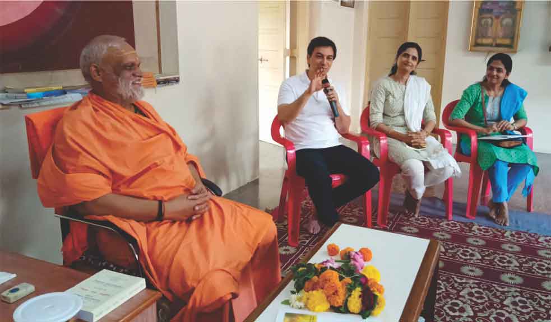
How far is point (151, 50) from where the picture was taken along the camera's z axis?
109 inches

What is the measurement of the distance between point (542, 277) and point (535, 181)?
193 centimetres

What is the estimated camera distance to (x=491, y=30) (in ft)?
16.9

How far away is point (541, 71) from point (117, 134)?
4.94m

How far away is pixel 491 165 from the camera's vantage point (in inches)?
119

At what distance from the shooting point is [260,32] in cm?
533

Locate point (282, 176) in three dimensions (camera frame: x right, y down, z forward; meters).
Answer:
(0.06, 0.14, 4.08)

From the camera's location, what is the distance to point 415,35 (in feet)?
19.1

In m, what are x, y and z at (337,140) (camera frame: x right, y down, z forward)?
(0.42, -0.14, 3.00)

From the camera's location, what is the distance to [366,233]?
6.22ft

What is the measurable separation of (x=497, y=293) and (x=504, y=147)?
132 centimetres

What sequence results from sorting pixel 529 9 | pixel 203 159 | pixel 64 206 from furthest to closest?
pixel 529 9, pixel 203 159, pixel 64 206

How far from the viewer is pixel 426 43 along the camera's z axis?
5.81 m

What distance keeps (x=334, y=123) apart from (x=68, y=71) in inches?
62.8

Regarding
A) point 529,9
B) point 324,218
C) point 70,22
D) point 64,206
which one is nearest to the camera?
point 64,206

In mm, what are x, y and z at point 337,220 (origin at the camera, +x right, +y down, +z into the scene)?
(374, 361, 2693)

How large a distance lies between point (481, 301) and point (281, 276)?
947mm

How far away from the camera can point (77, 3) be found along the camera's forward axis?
224 centimetres

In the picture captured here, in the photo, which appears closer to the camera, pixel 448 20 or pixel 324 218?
pixel 324 218

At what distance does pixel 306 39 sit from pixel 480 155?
2709 millimetres

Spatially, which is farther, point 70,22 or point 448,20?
point 448,20

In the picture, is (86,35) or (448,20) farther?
(448,20)

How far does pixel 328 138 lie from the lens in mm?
2889
